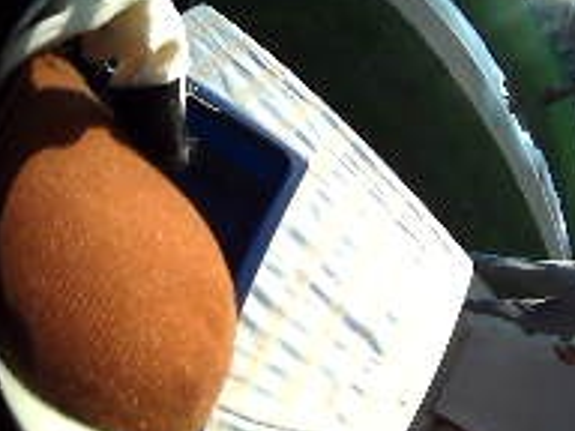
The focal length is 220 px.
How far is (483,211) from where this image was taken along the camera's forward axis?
157.6cm

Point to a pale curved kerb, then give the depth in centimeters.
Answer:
(444, 37), 148.6 centimeters

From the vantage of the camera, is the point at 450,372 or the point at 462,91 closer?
the point at 450,372

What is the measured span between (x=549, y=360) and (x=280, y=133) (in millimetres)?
1927

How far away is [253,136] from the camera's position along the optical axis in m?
0.185

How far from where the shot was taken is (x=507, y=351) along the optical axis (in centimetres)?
90.8

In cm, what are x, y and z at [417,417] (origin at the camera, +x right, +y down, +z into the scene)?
(82.0, 157.5, 113.3)

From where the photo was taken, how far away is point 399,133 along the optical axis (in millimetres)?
1361

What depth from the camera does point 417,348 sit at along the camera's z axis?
0.311 metres

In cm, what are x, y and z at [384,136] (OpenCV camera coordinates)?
(60.7, -53.2, 133.9)

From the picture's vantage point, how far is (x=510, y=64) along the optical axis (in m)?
1.916

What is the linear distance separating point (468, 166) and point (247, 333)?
2.168 metres

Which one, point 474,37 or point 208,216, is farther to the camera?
point 474,37

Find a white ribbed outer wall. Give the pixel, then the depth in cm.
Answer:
(339, 336), 27.8 cm

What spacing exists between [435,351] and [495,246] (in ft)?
7.166

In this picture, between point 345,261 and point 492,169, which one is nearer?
point 345,261

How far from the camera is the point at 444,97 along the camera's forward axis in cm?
150.6

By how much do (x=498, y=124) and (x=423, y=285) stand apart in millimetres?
2661

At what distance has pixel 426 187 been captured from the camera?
139.6cm
